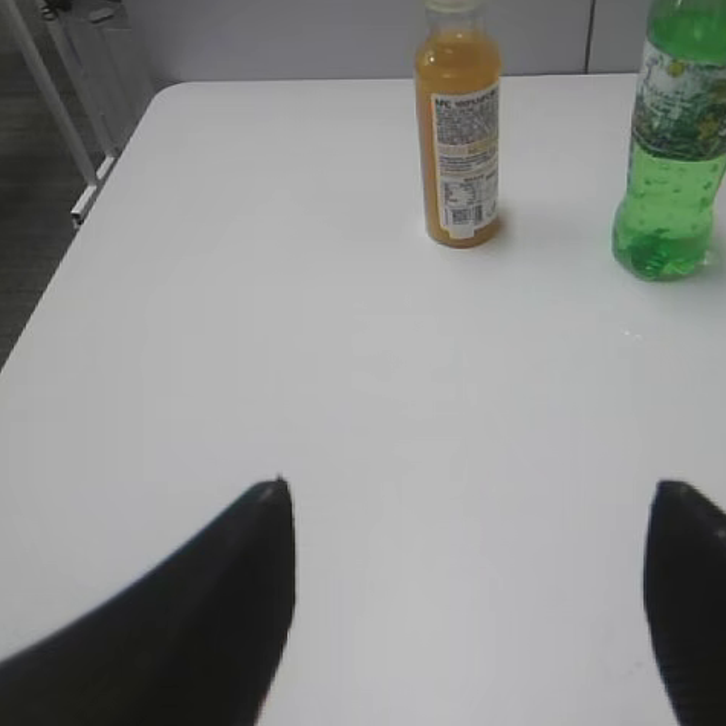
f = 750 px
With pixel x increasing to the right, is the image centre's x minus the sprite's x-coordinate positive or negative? Negative
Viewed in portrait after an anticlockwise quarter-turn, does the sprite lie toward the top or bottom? Top
